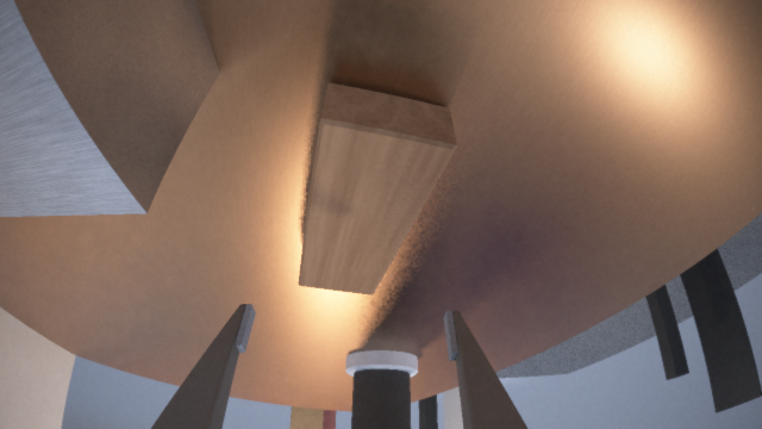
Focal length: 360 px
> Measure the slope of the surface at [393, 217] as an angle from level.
0 deg
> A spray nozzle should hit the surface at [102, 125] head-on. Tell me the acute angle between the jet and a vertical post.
90 deg
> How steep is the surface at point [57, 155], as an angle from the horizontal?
0 deg
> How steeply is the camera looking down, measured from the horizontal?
36 deg
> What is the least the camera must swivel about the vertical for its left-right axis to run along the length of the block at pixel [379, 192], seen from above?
76 deg
